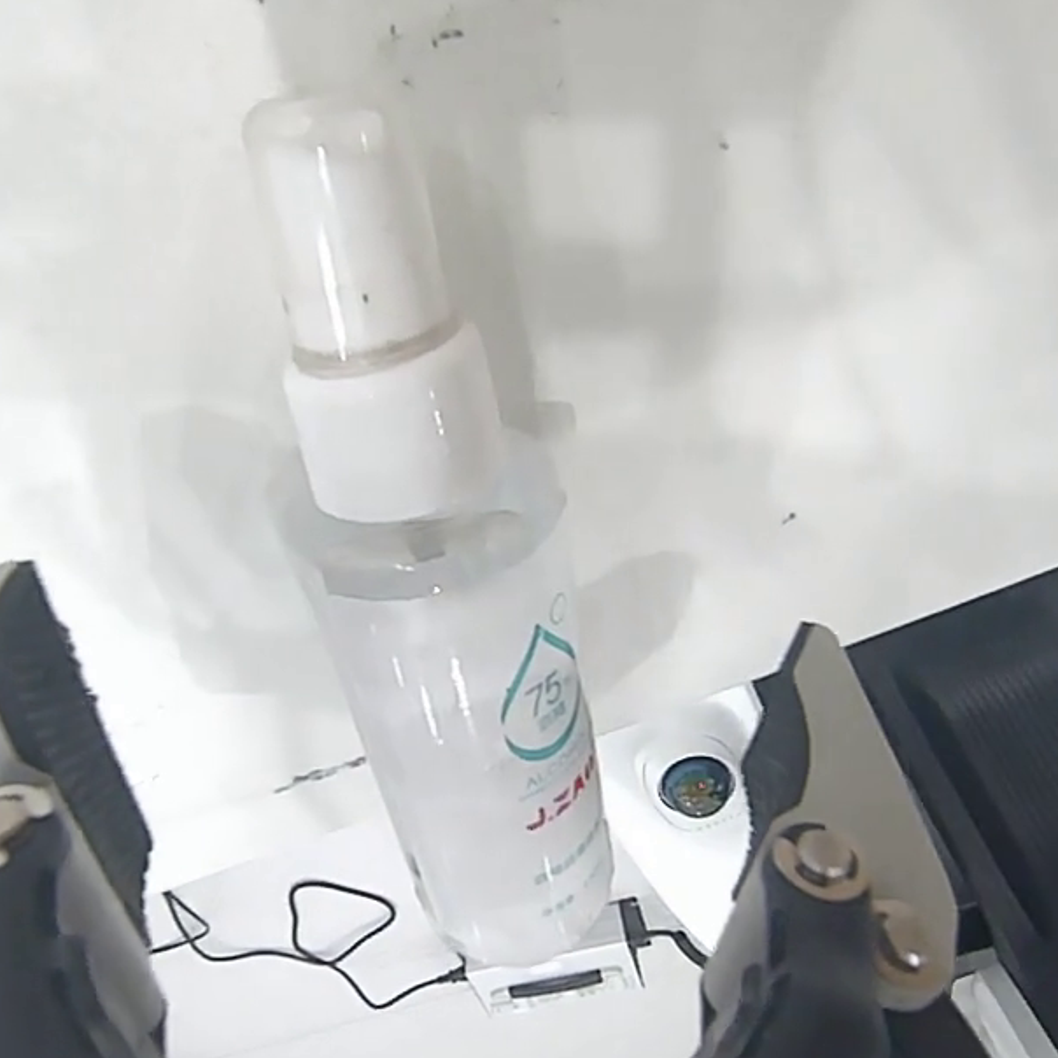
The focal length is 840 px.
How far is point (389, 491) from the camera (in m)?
0.104
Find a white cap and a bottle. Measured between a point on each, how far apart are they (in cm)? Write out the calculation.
White cap: pixel (386, 384), depth ≈ 9.8 cm
Bottle: pixel (417, 512), depth ≈ 10.5 cm
Difference in the image plane ≈ 1.5 cm
Depth difference = 10.5 - 9.8 = 0.7 cm
Distance = √(difference in the image plane² + depth difference²) = √(1.5² + 0.7²) = 1.7 cm
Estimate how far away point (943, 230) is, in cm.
11.5
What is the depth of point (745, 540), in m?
0.146
